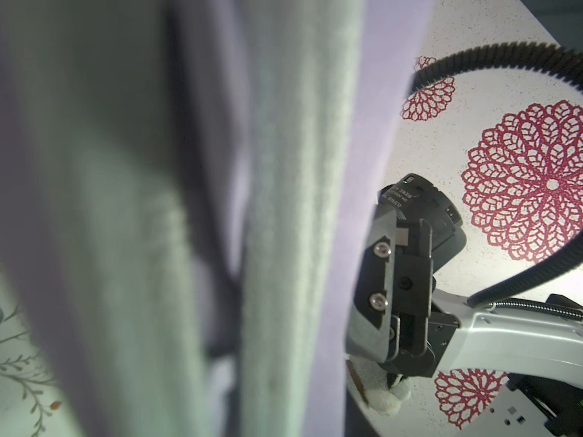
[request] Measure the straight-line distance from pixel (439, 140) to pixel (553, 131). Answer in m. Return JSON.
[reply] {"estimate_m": 0.251}
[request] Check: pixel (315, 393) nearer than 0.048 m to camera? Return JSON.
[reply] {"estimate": false}
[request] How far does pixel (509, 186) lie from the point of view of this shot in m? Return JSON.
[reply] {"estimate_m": 0.674}
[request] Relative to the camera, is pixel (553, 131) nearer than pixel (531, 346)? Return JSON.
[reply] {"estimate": false}
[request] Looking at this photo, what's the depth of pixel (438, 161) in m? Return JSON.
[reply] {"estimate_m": 0.686}
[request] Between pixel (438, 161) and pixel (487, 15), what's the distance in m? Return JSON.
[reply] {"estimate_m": 0.403}
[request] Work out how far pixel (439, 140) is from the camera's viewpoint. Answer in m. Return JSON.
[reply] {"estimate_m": 0.689}
